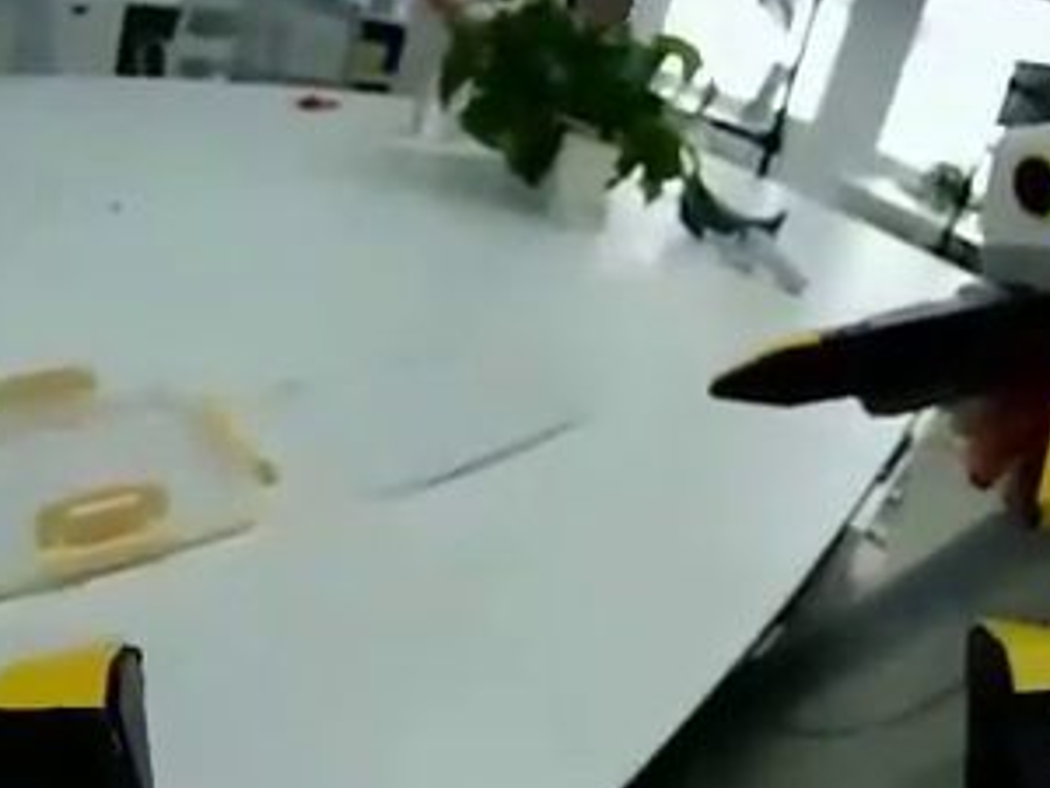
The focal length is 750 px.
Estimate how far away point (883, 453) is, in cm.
58.8
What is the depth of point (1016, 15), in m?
4.346
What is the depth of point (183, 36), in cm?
262.2
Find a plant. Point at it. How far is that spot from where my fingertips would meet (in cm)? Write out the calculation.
Where the fingertips would meet: at (543, 590), depth ≈ 12.4 cm
Plant: at (544, 75), depth ≈ 87.2 cm
Forward = object depth - fingertip depth = 87.2 - 12.4 = 74.8 cm
Right of the fingertips ≈ -1.4 cm
Down from the fingertips ≈ -32.7 cm
Distance = √(forward² + right² + down²) = √(74.8² + (-1.4)² + (-32.7)²) = 81.6 cm
